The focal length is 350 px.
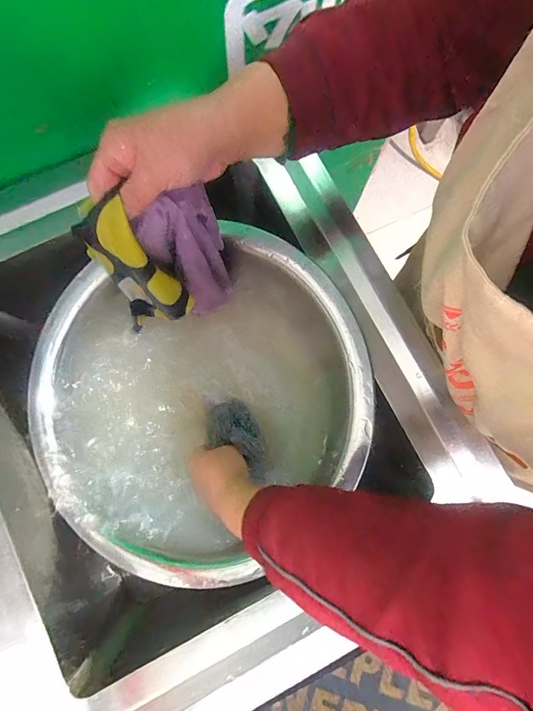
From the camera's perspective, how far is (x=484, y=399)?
0.215 metres

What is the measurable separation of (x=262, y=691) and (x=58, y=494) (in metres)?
0.314

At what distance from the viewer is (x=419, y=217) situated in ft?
4.847

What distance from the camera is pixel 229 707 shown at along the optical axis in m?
0.334

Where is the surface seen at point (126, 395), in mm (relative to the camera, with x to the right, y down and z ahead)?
(-196, 56, 491)

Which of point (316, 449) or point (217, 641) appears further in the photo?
point (316, 449)

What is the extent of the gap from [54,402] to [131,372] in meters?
0.104

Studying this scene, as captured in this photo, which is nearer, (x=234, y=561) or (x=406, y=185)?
(x=234, y=561)

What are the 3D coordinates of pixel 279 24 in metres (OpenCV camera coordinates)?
(0.015, -0.379, 0.401)

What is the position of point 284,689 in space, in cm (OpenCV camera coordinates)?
(1.8, 32.2, 33.8)

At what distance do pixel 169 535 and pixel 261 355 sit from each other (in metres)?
0.263

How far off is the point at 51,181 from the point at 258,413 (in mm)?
394

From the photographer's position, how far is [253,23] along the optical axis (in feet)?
1.263

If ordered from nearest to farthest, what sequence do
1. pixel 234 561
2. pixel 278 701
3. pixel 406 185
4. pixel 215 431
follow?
pixel 278 701, pixel 234 561, pixel 215 431, pixel 406 185

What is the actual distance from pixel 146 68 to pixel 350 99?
0.942 feet

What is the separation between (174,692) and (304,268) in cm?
45.3

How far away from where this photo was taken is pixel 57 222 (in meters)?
0.409

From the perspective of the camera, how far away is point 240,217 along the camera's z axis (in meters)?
0.477

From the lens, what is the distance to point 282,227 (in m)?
0.509

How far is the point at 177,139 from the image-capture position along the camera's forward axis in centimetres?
24.4

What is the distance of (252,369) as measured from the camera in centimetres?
50.2

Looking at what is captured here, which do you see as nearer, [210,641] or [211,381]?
[210,641]

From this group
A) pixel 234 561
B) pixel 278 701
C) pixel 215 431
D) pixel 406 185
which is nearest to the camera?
pixel 278 701
